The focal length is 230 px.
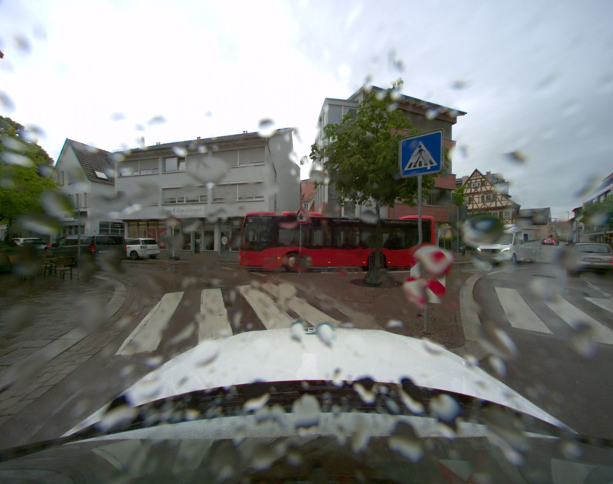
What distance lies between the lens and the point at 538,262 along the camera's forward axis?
16.5m

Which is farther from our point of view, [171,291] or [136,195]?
[136,195]

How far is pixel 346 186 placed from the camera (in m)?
9.00

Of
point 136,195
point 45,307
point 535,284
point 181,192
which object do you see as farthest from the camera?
point 136,195

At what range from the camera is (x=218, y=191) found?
18.6 m

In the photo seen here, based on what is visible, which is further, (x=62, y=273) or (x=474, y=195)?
(x=474, y=195)

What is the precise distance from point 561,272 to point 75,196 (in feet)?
128

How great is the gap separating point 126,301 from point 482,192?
47.1 meters

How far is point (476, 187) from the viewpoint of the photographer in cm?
3851

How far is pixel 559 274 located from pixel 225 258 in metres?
20.0

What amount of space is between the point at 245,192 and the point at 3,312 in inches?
565

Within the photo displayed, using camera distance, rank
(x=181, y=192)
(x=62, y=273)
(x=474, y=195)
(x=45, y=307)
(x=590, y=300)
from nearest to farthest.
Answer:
(x=45, y=307) < (x=590, y=300) < (x=62, y=273) < (x=181, y=192) < (x=474, y=195)

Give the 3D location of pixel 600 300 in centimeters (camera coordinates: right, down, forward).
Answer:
(727, 150, 575)

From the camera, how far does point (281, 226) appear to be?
385 inches

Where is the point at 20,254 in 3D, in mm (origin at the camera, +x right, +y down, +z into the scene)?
(-13475, 653, 10659)

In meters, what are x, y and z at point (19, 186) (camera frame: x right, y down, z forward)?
(-12.93, -2.39, 10.18)

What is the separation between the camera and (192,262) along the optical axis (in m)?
16.3

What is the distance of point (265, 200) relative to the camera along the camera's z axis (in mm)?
17417

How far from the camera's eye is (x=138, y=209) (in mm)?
20402

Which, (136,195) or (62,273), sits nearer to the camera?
(62,273)

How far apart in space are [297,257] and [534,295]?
28.4 feet

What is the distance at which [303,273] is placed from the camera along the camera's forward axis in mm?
10412

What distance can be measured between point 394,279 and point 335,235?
26.5ft
